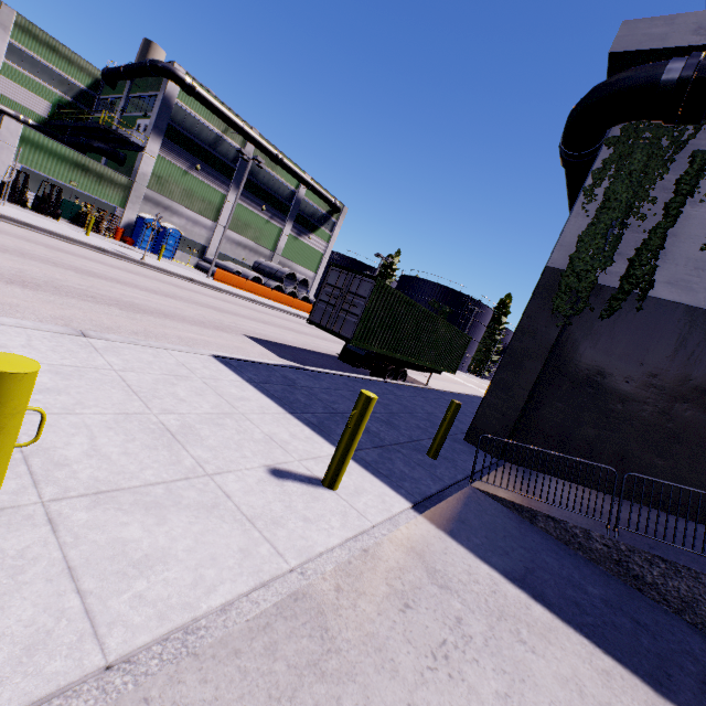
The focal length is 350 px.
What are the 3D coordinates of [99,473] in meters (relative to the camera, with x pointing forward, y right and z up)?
(2.83, -2.03, -0.97)

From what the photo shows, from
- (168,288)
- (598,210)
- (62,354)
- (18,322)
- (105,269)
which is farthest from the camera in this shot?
(168,288)

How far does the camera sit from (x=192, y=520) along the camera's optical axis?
108 inches

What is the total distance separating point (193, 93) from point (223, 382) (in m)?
33.4

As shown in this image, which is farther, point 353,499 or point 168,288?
point 168,288

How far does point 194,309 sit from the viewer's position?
13516 mm

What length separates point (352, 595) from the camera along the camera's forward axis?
2738 mm

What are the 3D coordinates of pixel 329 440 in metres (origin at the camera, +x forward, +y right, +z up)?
(5.50, -0.37, -1.37)

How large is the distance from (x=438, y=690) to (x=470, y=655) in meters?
0.50

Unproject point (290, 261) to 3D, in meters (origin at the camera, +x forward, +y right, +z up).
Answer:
(45.22, -7.98, 11.66)

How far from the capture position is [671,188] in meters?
8.11

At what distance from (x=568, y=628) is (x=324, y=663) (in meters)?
2.76

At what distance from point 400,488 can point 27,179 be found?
102 feet

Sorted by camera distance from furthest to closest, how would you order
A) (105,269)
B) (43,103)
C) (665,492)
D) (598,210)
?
(43,103), (105,269), (598,210), (665,492)

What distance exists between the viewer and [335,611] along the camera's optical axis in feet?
8.29

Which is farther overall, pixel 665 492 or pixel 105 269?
pixel 105 269

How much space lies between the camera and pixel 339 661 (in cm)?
218

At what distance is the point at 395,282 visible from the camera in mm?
77875

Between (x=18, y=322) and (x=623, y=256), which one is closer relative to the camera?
(x=18, y=322)

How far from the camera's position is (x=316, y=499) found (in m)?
3.76

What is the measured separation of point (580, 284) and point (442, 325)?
8.86 m

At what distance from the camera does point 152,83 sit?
30719mm

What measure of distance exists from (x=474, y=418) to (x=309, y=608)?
7701 millimetres
